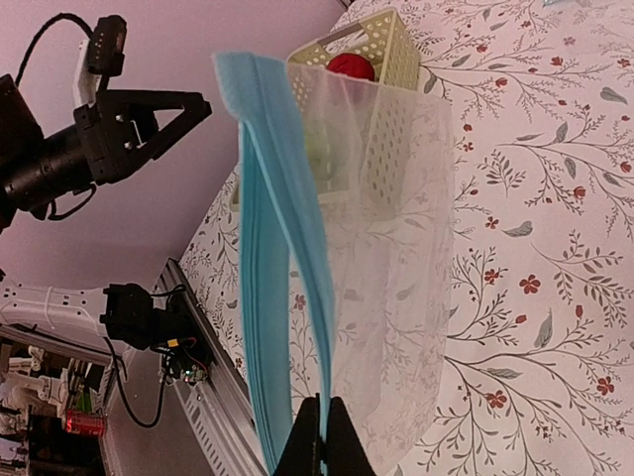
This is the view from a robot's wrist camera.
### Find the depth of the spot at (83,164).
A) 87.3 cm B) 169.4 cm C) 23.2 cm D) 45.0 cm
C) 23.2 cm

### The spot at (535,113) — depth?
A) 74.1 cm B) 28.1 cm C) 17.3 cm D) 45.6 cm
B) 28.1 cm

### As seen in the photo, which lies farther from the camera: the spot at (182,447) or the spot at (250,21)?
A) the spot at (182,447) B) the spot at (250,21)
B) the spot at (250,21)

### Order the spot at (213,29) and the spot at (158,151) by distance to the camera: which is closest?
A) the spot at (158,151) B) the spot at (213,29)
A) the spot at (158,151)

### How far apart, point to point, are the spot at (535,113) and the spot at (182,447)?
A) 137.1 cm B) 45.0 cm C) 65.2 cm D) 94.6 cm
C) 65.2 cm

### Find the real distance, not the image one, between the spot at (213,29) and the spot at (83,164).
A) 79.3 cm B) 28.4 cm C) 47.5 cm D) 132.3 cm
C) 47.5 cm

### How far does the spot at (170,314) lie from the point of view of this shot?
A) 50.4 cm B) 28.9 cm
A) 50.4 cm

